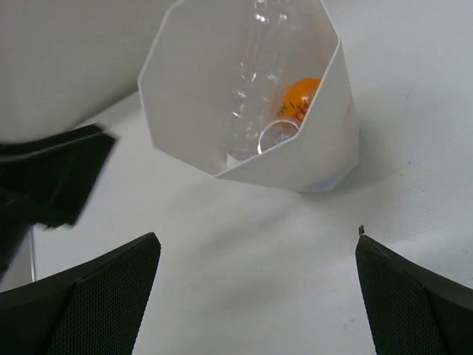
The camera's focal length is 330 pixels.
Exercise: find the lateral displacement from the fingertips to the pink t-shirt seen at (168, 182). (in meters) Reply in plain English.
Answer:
This photo doesn't show any pink t-shirt.
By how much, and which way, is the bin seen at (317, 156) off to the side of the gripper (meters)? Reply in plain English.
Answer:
It's 0.053 m to the right.
